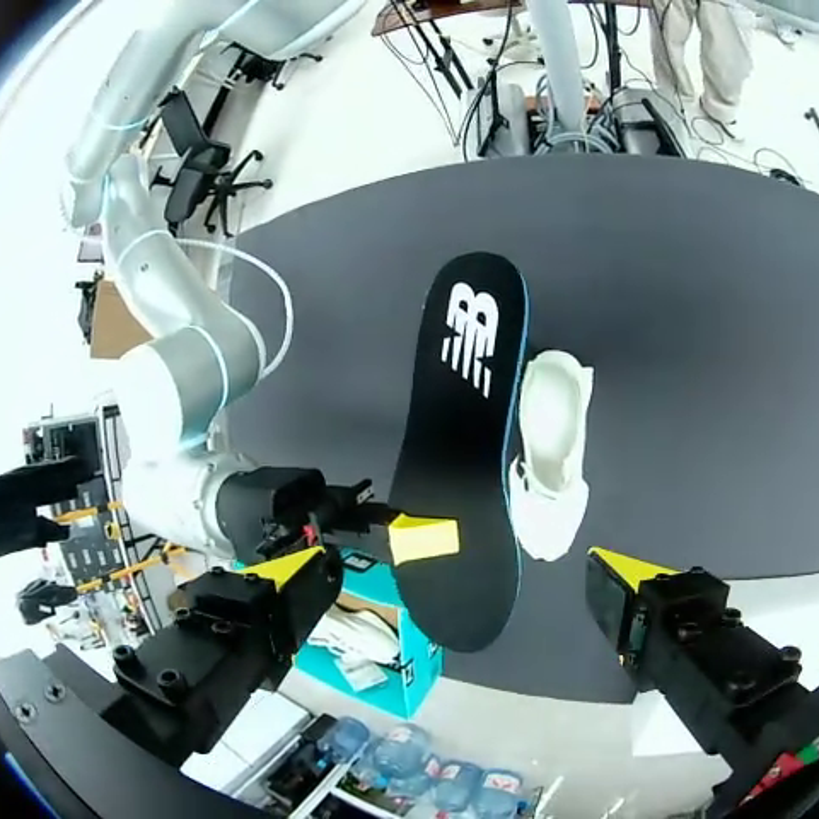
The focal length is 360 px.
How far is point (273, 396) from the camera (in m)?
0.696
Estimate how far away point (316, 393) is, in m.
0.650
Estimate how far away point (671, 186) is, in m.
0.397
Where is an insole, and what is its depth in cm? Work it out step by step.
Position in the image: (463, 463)
Edges: (400, 450), (511, 453)
Apparent size = sqrt((511 - 400)^2 + (453 - 450)^2) = 111 px
Actual size ≈ 6.5 cm
Depth = focal length * actual size / apparent size = 360 * 6.5 / 111 = 21.1 cm
